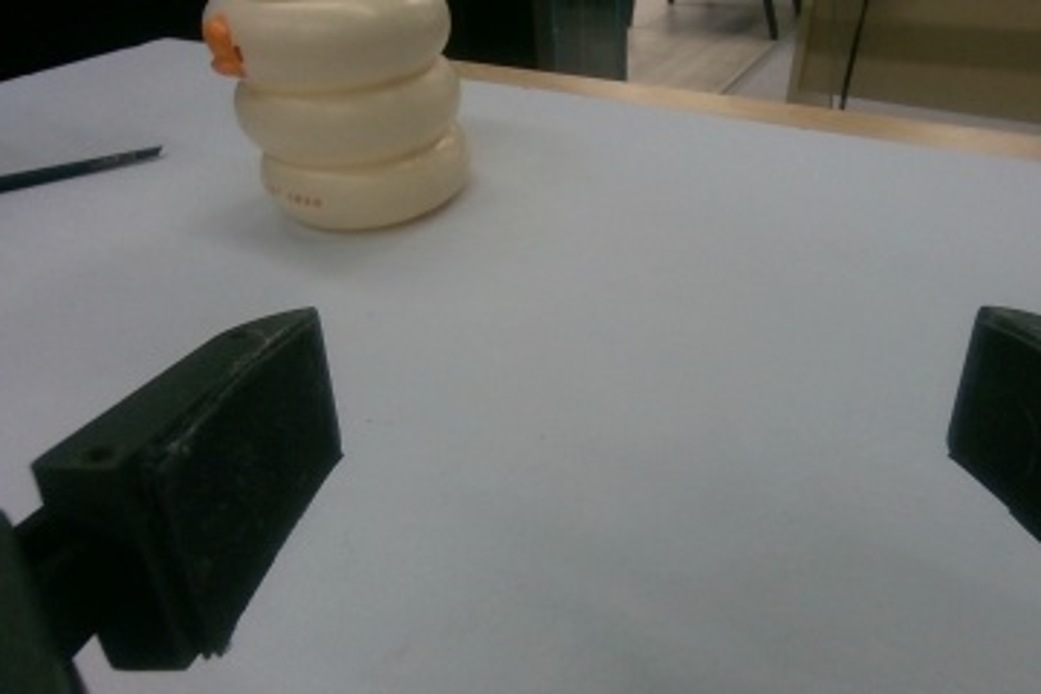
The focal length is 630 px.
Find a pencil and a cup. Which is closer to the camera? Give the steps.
Pencil: pixel (76, 172), depth ≈ 36.5 cm
Cup: pixel (351, 122), depth ≈ 26.7 cm
Depths: 26.7 < 36.5
Closer to the camera: cup
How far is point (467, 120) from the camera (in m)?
0.417
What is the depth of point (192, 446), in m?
0.060
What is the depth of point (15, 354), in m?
0.239
